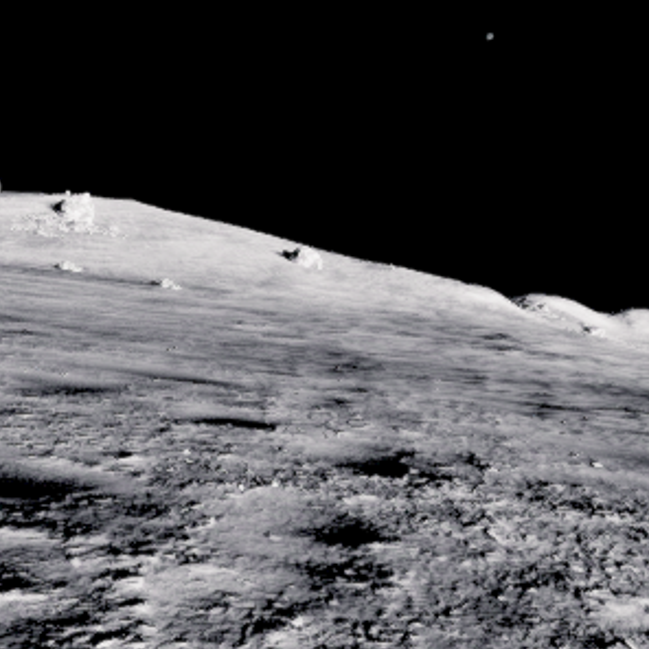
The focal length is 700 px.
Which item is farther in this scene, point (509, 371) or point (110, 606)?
point (509, 371)

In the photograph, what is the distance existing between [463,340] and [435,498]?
29360mm

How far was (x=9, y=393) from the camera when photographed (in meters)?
4.15

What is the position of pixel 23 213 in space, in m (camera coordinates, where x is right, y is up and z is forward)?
(-29.23, 10.58, 63.57)

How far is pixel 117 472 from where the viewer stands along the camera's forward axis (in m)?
2.88

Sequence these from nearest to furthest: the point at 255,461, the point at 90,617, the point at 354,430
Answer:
the point at 90,617 < the point at 255,461 < the point at 354,430

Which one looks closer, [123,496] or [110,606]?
[110,606]

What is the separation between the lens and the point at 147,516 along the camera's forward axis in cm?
241

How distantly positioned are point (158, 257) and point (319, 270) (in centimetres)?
2039

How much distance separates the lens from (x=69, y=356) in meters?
6.63

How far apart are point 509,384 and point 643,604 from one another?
459 inches

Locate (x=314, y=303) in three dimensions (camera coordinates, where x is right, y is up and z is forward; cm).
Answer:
(-96, 164, 5061)

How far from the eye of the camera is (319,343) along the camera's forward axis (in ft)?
58.7

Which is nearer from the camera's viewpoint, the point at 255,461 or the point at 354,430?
the point at 255,461

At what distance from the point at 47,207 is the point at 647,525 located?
237 ft

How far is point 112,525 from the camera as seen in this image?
2.25 m

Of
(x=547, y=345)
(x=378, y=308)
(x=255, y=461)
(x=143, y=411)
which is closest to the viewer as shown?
(x=255, y=461)

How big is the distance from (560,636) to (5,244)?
5489 cm

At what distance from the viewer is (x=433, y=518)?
123 inches

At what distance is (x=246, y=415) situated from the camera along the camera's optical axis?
4949mm

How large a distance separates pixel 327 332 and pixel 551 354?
12877 millimetres

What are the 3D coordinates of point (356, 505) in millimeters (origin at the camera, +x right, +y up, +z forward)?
(105, -728, 3092)

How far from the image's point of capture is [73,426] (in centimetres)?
357
